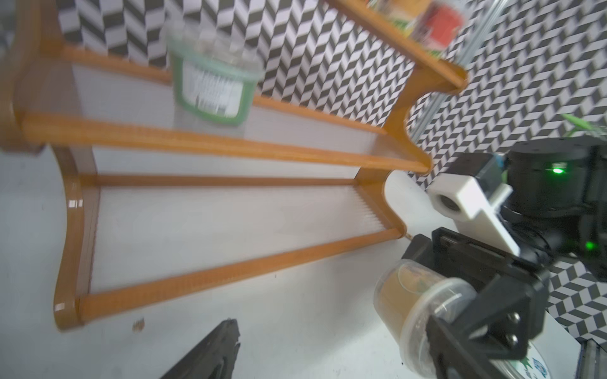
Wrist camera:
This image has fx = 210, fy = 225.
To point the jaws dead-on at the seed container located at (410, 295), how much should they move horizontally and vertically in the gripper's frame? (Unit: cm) right by 7.1 centimeters / down by 4.8 centimeters
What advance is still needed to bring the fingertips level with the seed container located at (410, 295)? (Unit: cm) 5.3 centimeters
